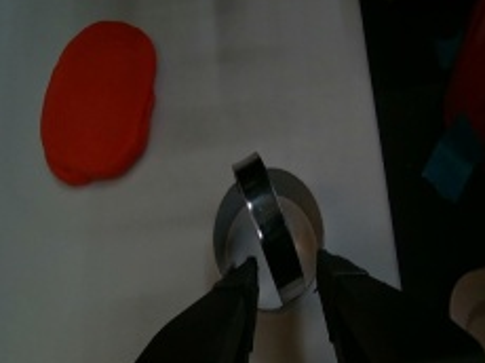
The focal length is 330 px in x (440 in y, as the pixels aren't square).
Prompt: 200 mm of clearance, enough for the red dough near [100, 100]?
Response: Yes

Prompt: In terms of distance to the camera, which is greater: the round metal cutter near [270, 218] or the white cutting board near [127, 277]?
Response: The white cutting board

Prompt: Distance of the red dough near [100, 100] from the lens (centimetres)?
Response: 21.0 cm

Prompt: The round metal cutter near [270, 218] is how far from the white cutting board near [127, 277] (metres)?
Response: 0.109 m

